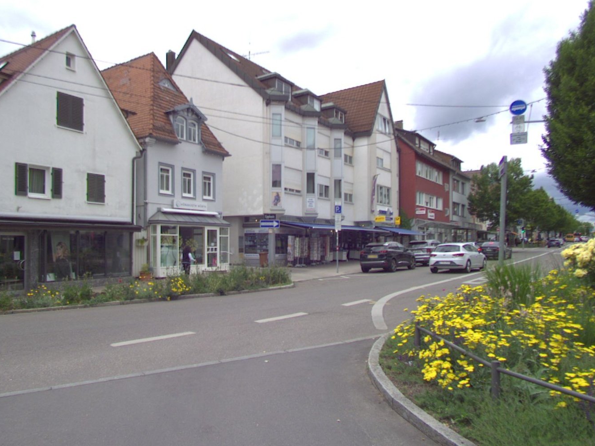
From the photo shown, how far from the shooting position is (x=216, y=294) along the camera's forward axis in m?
14.7

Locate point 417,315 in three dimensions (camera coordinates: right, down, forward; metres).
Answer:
(2.42, 1.83, 9.44)

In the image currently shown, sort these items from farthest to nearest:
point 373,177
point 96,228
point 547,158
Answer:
point 373,177, point 96,228, point 547,158

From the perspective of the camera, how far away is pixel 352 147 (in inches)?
1474

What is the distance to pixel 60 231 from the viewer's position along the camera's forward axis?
1612 cm

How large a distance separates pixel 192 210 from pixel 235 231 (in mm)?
5845

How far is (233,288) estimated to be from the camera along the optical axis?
50.5ft

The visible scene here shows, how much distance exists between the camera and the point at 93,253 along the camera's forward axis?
66.0 feet

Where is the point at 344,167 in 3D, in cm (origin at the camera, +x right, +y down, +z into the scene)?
(363, -429, 3624)

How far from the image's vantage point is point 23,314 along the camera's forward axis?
35.3ft

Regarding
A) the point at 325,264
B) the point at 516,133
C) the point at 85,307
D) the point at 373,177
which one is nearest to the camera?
the point at 85,307

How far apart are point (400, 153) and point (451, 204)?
547 inches

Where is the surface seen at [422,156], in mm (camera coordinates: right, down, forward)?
(11821, -6171, 44678)

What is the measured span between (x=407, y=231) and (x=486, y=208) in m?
17.8

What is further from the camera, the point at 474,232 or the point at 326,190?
the point at 474,232

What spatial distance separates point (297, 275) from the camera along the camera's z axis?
77.4 feet

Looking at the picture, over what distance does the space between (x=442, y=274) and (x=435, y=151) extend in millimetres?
38016

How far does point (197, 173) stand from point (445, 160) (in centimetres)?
4089

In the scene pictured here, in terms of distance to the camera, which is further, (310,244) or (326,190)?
(326,190)

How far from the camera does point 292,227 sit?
2761cm

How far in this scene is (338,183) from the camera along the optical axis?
34.9 meters

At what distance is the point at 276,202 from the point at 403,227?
1972 centimetres
